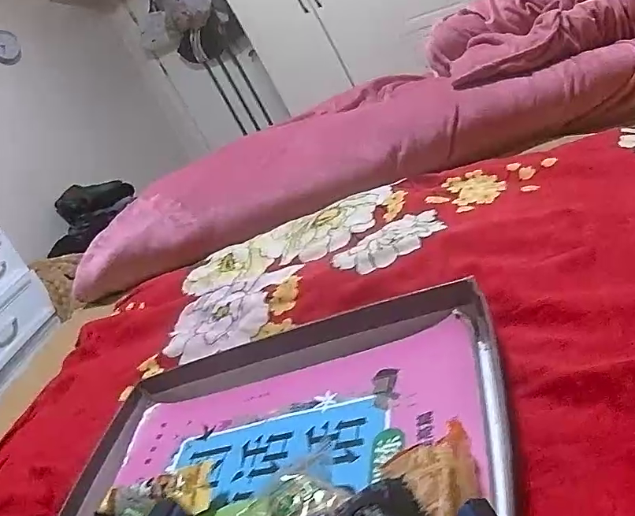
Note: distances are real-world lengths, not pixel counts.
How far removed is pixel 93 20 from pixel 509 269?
358.9cm

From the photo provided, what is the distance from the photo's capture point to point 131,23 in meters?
3.138

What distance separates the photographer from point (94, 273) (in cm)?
90.3

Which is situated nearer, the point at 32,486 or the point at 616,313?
the point at 616,313

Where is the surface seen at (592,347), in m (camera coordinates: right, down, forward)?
(0.149, 0.041, 0.229)

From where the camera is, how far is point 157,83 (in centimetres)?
333.3

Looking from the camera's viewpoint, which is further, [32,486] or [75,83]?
[75,83]

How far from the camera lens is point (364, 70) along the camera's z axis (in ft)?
8.343

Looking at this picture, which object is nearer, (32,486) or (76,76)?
(32,486)

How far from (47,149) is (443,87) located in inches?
91.51

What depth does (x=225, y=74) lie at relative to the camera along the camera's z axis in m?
3.296

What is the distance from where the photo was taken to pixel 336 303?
1.337ft

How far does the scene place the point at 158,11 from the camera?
3.063 meters

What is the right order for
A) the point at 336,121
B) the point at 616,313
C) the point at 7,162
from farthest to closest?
the point at 7,162
the point at 336,121
the point at 616,313

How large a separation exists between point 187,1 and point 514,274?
11.256ft

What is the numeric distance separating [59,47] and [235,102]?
1322mm

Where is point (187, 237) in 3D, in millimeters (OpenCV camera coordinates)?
(-205, -38, 752)

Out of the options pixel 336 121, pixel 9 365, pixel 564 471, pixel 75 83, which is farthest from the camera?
pixel 75 83

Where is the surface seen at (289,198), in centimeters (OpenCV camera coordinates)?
(-3.9, -8.5, 69.0)

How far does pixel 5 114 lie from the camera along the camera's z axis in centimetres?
208.8

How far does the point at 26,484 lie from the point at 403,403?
1.281 ft

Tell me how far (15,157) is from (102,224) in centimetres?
62.6

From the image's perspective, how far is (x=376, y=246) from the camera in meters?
0.441
